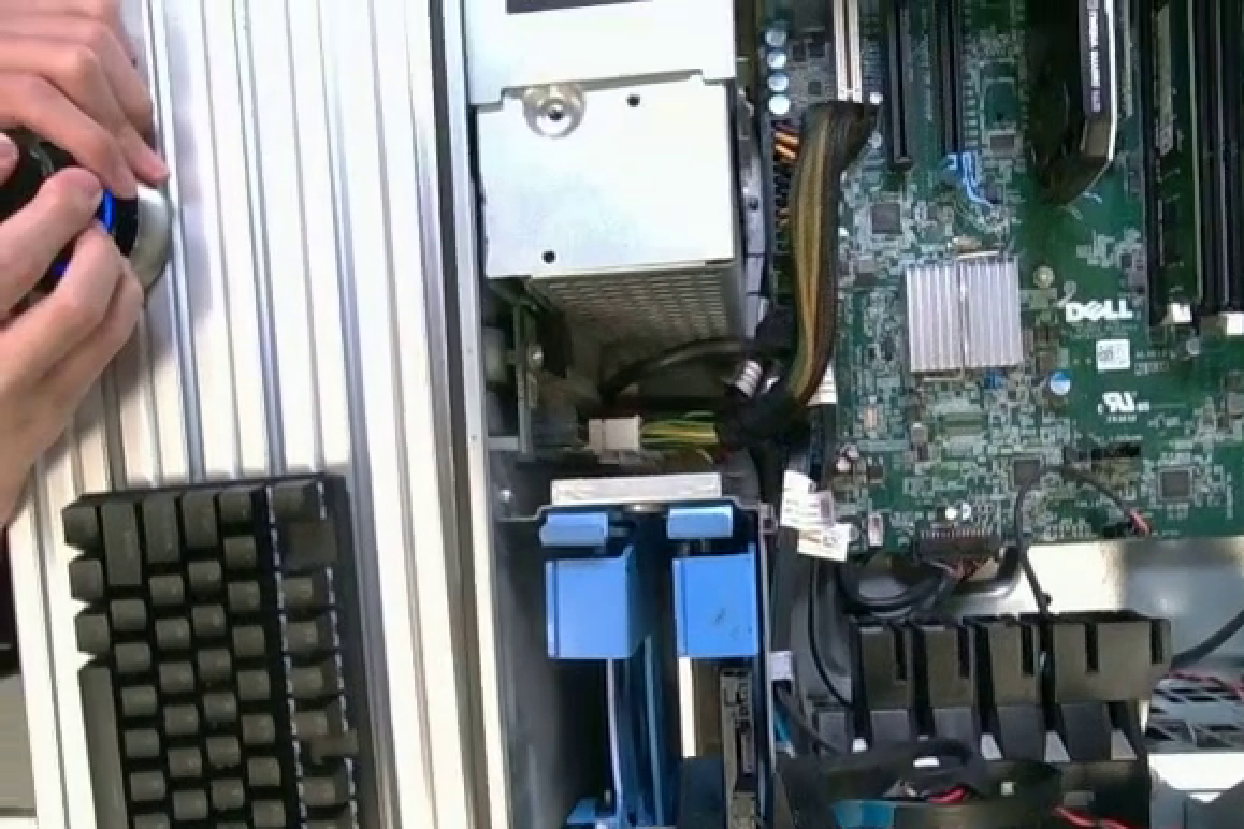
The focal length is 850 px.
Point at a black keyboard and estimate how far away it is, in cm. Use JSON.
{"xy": [213, 731], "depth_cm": 37.4}
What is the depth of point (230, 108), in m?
0.394
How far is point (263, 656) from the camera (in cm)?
36.9
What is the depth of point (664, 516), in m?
0.246
